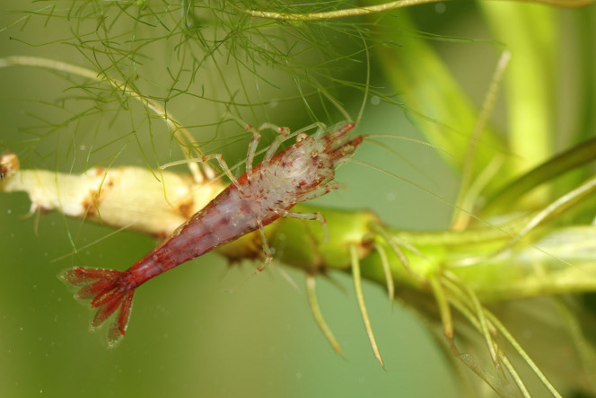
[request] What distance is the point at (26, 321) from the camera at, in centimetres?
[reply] Depth: 5.8 cm.
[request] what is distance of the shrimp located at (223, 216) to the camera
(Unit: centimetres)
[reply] 5.6 cm from the camera.
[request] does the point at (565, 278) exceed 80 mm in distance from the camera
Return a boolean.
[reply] false
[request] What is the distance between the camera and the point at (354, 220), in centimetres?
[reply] The camera is 5.9 cm from the point at (354, 220).
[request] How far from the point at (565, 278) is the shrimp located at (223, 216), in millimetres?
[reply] It's about 25 mm.
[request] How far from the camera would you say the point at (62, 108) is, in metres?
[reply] Looks like 0.061 m.
